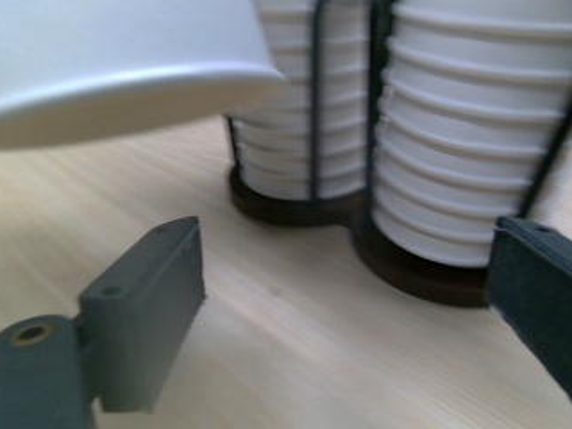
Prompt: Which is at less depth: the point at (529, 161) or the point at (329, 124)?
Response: the point at (529, 161)

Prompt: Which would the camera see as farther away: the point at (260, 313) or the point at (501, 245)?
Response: the point at (260, 313)

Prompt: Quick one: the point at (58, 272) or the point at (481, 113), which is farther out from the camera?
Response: the point at (58, 272)

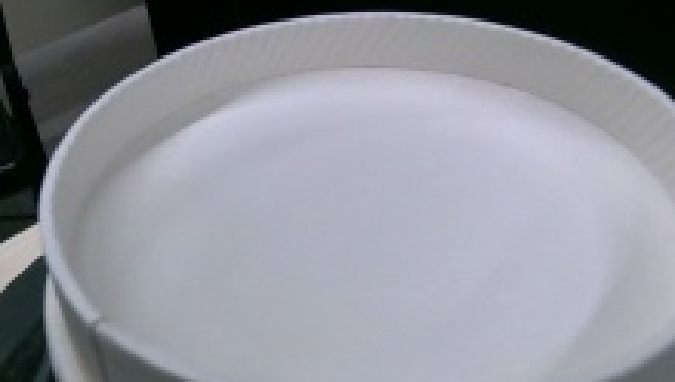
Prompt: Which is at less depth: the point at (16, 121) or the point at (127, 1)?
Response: the point at (16, 121)

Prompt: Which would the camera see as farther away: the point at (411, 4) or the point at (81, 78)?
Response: the point at (81, 78)

